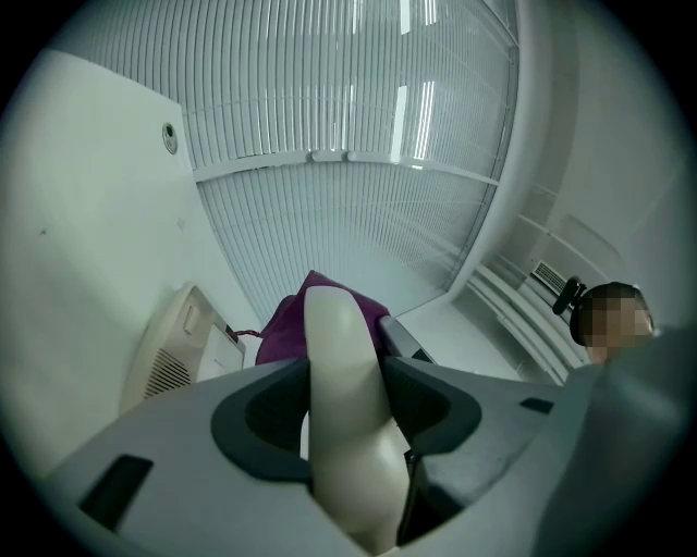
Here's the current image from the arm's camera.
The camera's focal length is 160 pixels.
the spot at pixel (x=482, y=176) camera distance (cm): 73.2
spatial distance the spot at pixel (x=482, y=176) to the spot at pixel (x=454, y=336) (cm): 131.0
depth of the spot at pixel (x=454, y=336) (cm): 133.1
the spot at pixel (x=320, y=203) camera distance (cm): 51.6
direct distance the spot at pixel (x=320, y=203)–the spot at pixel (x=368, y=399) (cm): 55.2
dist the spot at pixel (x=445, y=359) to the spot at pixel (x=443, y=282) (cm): 66.0
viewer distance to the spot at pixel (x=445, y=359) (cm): 114.1
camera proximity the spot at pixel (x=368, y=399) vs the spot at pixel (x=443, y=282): spot at pixel (x=368, y=399)
